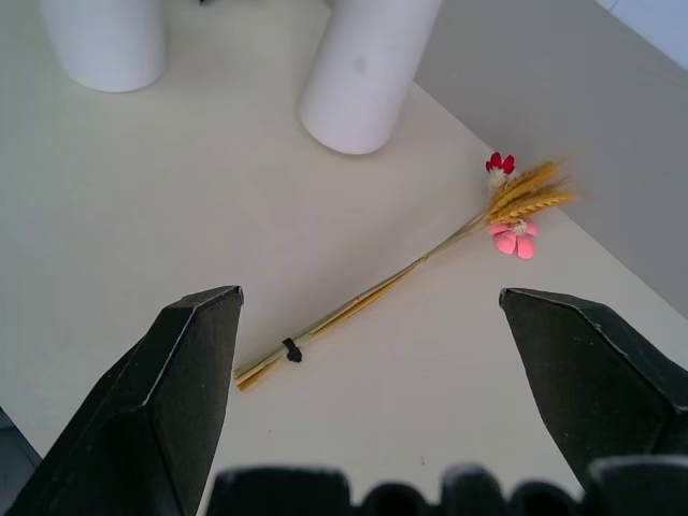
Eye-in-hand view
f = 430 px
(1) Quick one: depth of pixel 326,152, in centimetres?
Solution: About 34.9 cm
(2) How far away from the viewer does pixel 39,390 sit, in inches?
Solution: About 8.5 in
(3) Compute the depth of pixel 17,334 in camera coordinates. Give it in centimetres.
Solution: About 22.5 cm
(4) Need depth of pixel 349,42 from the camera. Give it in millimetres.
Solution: About 281 mm
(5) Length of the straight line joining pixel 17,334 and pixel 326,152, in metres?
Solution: About 0.241 m
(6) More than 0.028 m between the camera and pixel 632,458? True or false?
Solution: True
